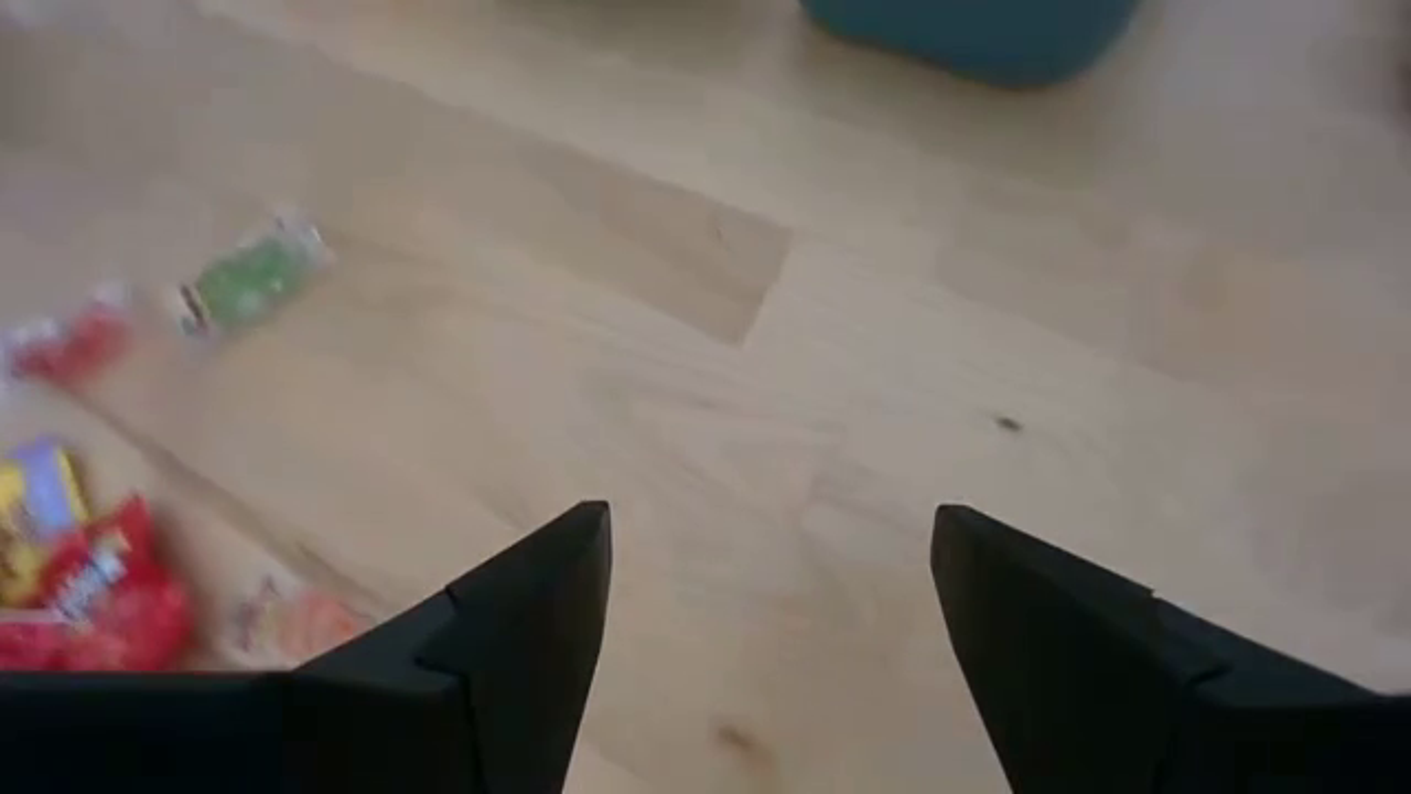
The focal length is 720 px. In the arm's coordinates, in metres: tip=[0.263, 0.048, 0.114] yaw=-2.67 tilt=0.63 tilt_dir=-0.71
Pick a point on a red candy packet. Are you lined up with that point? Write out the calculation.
Red candy packet: at (104, 620)
Spot straight below the gripper: (844, 542)
Error right in the image ≈ -0.270 m
Error up in the image ≈ -0.028 m
Image right, in the arm's axes = (cos(yaw), sin(yaw)) = (cos(-2.67), sin(-2.67)) = (-0.891, -0.454)
Image up, in the arm's axes = (-sin(yaw), cos(yaw)) = (0.454, -0.891)
Move = error right · image right + error up · image up = -0.270 · (-0.891, -0.454) + (-0.028) · (0.454, -0.891) = (0.228, 0.148) m
New position = tip + move = (0.263, 0.048) + (0.228, 0.148) = (0.491, 0.196) m
Length of the move = √(0.228² + 0.148²) = 0.272 m
Lined up (within 0.02 m)? 0.272 ≥ 0.02, so no
